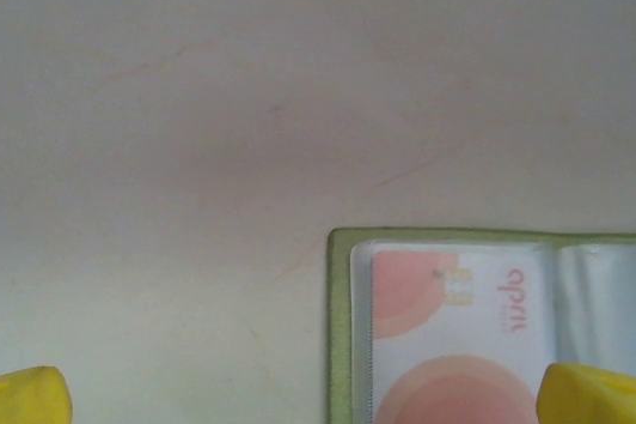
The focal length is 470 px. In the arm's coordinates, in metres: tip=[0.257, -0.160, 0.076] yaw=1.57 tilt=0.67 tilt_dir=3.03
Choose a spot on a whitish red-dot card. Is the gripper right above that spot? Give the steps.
Whitish red-dot card: pixel (451, 397)
Spot straight below the gripper: (287, 362)
Offset right in the picture ≈ 0.050 m
Offset up in the picture ≈ -0.011 m
Picture right, in the arm's axes = (cos(yaw), sin(yaw)) = (cos(1.57), sin(1.57)) = (0.001, 1.000)
Picture up, in the arm's axes = (-sin(yaw), cos(yaw)) = (-1.000, 0.001)
Move = offset right × picture right + offset up × picture up = 0.050 × (0.001, 1.000) + (-0.011) × (-1.000, 0.001) = (0.011, 0.050) m
New position = tip + move = (0.257, -0.160) + (0.011, 0.050) = (0.268, -0.110) m
Length of the move = √(0.011² + 0.050²) = 0.051 m
Lined up (within 0.02 m)? 0.051 ≥ 0.02, so no
